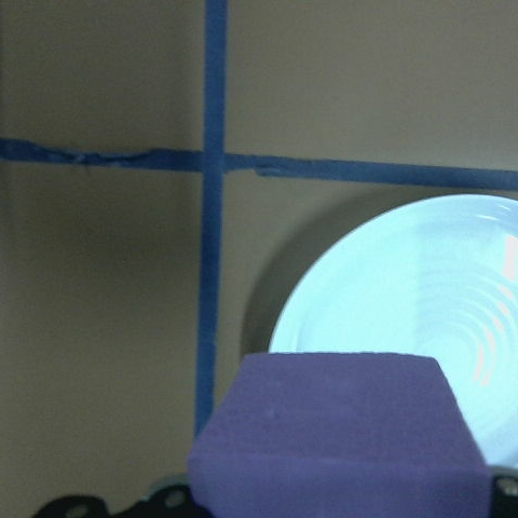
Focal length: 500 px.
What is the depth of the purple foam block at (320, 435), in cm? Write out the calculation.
Real size ≈ 6.2 cm
Edge pixels: (200, 435), (471, 435)
Size in the image = 471 - 200 = 271 px
Distance = focal length × real size / size in the image = 500 × 6.2 / 271 = 11.4 cm
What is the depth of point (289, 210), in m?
0.249
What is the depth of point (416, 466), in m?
0.103
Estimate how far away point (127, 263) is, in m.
0.250
